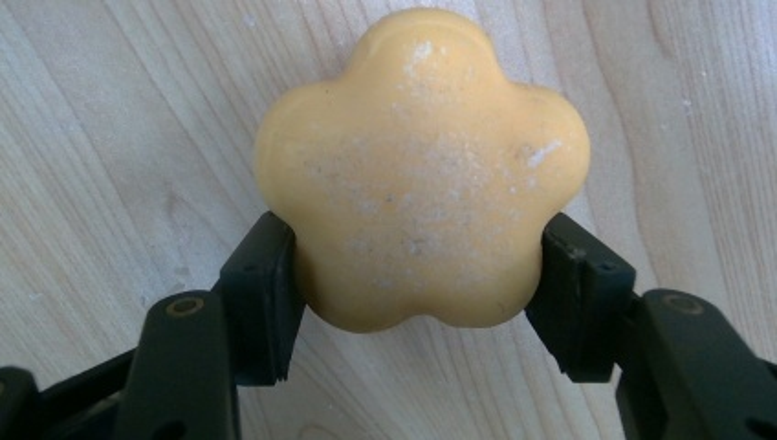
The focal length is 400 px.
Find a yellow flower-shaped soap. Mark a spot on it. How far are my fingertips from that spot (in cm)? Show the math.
Where the fingertips would meet: at (419, 242), depth: about 11.2 cm
Yellow flower-shaped soap: at (422, 154), depth: about 6.8 cm
Forward = object depth - fingertip depth = 6.8 - 11.2 = -4.4 cm
Right of the fingertips: about -0.3 cm
Down from the fingertips: about -1.7 cm
Distance = sqrt(forward^2 + right^2 + down^2) = sqrt((-4.4)^2 + (-0.3)^2 + (-1.7)^2) = 4.7 cm
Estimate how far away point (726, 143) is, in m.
0.107
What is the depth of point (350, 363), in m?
0.115
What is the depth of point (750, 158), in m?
0.109
